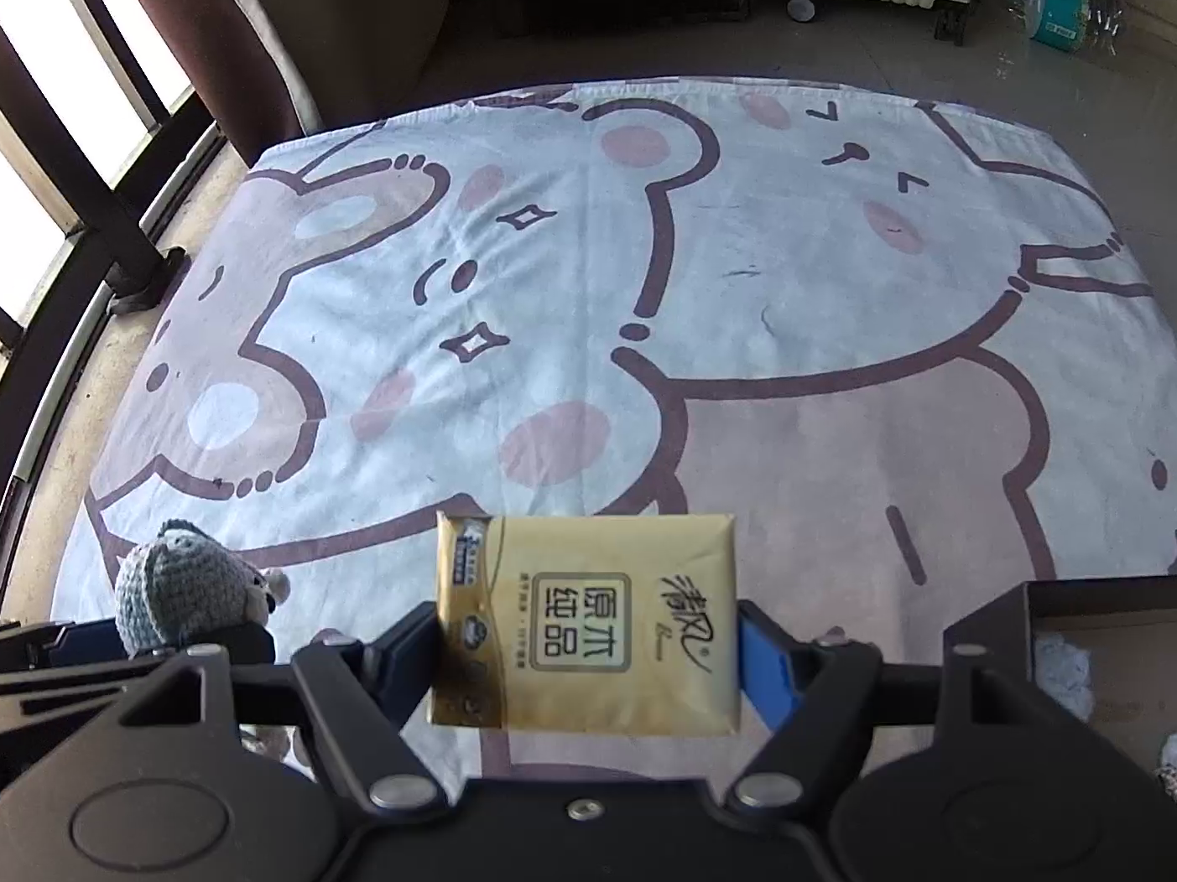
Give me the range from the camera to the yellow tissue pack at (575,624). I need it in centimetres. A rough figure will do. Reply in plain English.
The z-distance from the camera to the yellow tissue pack at (575,624) is 12 cm.

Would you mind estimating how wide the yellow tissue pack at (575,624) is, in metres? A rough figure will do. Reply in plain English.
Measured across, the yellow tissue pack at (575,624) comes to 0.06 m.

